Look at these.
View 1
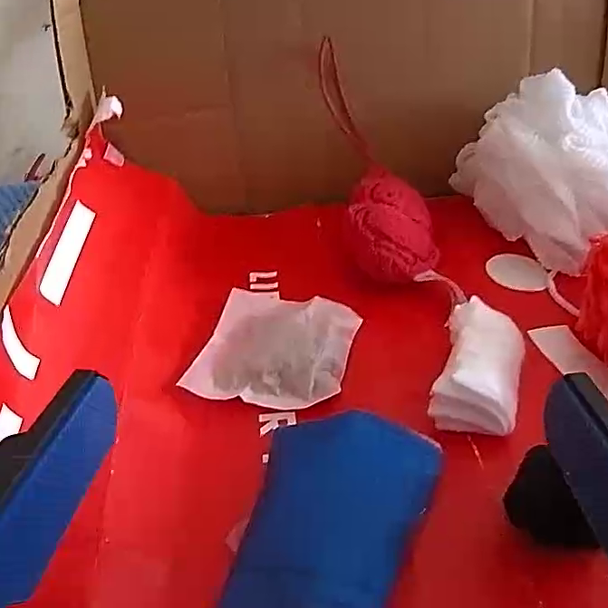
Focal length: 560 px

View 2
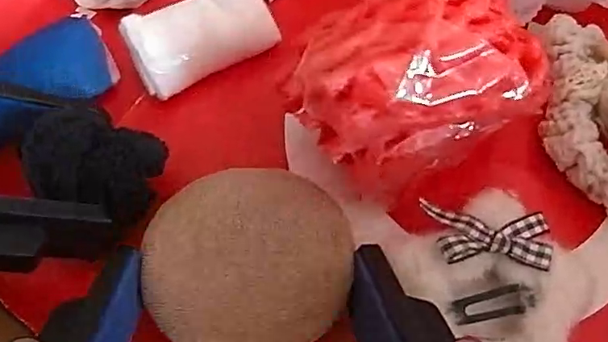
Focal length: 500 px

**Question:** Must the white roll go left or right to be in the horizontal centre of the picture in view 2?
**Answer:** right

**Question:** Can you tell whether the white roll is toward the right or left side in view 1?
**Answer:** right

